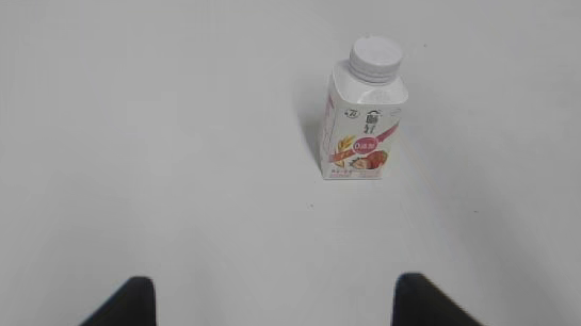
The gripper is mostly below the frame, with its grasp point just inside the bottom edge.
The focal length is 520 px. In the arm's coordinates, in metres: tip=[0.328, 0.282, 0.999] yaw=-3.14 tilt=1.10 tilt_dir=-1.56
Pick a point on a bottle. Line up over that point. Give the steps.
Bottle: pixel (361, 117)
Spot straight below the gripper: below the picture
Error right in the picture ≈ 0.068 m
Error up in the picture ≈ 0.234 m
Picture right, in the arm's axes = (cos(yaw), sin(yaw)) = (cos(-3.14), sin(-3.14)) = (-1.000, -0.002)
Picture up, in the arm's axes = (-sin(yaw), cos(yaw)) = (0.002, -1.000)
Move = error right × picture right + error up × picture up = 0.068 × (-1.000, -0.002) + 0.234 × (0.002, -1.000) = (-0.068, -0.234) m
Goal = tip + move = (0.328, 0.282) + (-0.068, -0.234) = (0.260, 0.048) m
Length of the move = √((-0.068)² + (-0.234)²) = 0.244 m
Lined up to begin with (within 0.02 m)? 0.244 ≥ 0.02, so no
